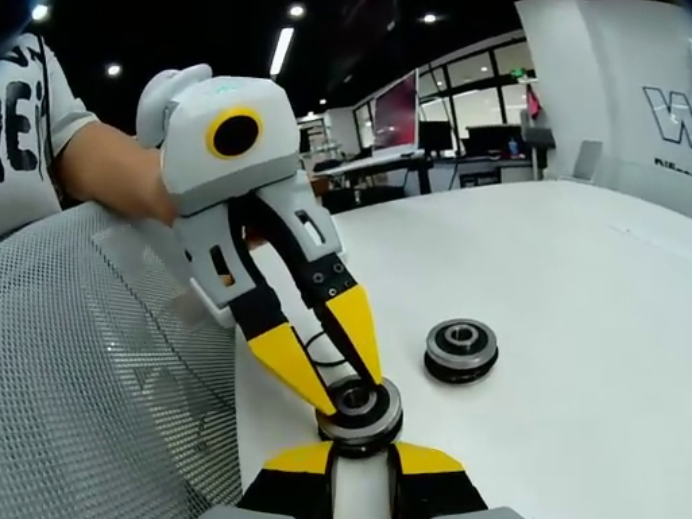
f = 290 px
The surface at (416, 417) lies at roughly 0.12 m from the camera.
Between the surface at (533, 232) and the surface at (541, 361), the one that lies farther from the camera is the surface at (533, 232).
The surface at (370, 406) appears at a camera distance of 0.12 m.
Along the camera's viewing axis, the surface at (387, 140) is 0.84 m out.
